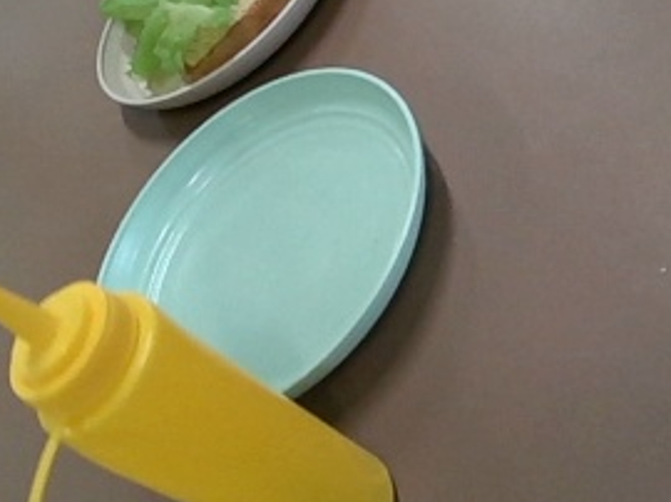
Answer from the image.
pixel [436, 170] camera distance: 0.447 m
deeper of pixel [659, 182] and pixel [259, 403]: pixel [659, 182]
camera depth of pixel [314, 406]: 0.415 m
